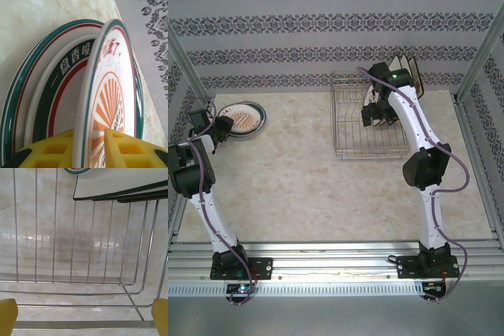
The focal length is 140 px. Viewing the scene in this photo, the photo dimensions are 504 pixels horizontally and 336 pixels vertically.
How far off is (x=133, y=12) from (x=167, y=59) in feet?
0.36

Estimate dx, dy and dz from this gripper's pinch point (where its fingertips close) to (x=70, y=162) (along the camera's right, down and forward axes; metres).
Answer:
(-0.011, -0.003, -0.038)

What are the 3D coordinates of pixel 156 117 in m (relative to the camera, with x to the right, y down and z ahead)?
(0.203, 0.094, 0.374)

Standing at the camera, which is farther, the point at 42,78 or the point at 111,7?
the point at 111,7

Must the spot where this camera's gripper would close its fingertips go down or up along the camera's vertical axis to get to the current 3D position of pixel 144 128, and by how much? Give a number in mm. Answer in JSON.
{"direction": "down", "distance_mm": 66}

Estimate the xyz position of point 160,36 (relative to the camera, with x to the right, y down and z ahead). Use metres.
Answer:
(0.134, -0.083, 0.233)

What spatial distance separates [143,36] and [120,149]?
23.2 centimetres

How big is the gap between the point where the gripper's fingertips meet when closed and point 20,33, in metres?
0.10

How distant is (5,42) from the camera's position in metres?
0.10

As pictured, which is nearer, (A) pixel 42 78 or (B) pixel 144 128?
(A) pixel 42 78

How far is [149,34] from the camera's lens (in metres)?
0.24

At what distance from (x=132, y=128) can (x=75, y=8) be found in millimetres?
160

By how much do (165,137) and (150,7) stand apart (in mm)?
419

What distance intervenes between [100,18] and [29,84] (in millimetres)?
159

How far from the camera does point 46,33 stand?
0.13 m

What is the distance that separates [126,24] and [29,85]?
228mm

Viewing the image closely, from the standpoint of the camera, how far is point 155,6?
0.21 meters

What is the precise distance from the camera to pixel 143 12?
0.717 feet

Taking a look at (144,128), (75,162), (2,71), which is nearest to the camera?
(75,162)

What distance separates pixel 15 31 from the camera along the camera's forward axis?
0.11 m

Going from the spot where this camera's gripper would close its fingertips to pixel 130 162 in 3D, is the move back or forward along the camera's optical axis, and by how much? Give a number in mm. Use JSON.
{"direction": "back", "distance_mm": 36}

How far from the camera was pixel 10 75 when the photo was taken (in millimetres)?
105

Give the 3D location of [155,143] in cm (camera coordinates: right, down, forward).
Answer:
(19.4, 16.1, 35.8)

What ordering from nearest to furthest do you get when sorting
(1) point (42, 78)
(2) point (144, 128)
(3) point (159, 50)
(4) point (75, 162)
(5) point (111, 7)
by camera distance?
(4) point (75, 162), (1) point (42, 78), (5) point (111, 7), (3) point (159, 50), (2) point (144, 128)

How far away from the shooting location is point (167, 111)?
0.36 metres

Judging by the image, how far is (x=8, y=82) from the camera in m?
0.10

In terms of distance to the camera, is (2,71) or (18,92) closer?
(18,92)
